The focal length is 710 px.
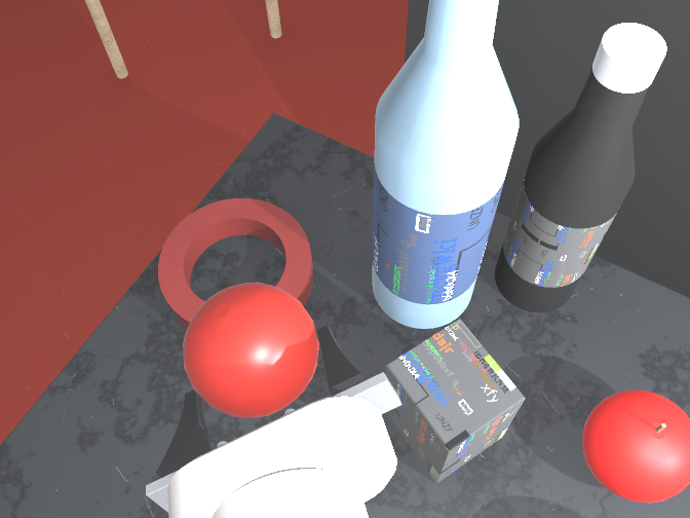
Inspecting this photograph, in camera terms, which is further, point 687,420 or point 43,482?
point 43,482

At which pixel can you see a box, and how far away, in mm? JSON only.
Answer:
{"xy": [451, 399], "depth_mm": 409}

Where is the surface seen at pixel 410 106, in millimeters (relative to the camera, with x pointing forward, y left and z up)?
(348, -32, 75)

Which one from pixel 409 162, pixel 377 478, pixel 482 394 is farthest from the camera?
pixel 482 394

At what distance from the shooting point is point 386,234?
1.432 ft

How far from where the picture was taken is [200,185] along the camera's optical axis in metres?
1.51

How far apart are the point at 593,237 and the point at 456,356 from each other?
113 millimetres

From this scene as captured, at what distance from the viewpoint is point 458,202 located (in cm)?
38.1

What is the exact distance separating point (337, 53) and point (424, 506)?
1.40 metres

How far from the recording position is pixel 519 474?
0.47 metres

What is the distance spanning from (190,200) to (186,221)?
977 millimetres

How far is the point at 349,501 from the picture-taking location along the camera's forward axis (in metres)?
0.28

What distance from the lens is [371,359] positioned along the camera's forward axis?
0.51 metres

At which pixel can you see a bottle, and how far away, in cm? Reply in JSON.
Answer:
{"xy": [578, 175], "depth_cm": 39.4}

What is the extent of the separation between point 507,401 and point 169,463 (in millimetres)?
192

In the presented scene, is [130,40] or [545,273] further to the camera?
[130,40]

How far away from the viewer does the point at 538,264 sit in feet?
1.54

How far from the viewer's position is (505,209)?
3.429ft

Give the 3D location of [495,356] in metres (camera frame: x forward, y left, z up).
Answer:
(0.508, -0.107, -0.069)
